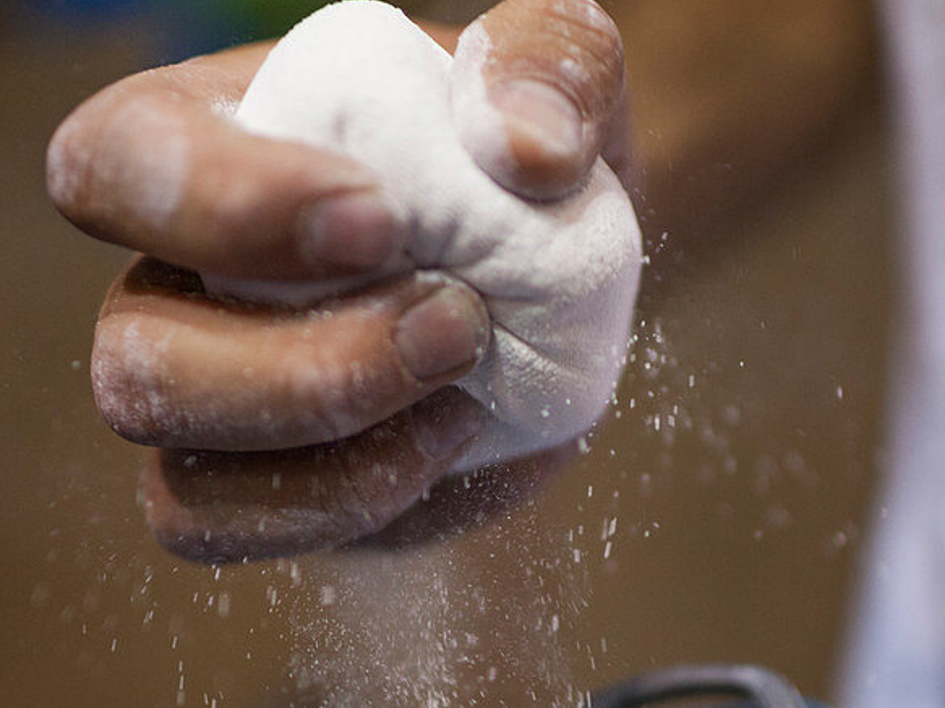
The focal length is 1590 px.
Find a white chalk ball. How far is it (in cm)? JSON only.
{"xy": [461, 222], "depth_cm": 19.7}
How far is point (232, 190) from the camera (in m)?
0.181
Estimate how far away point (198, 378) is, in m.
0.197
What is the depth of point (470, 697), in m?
0.243
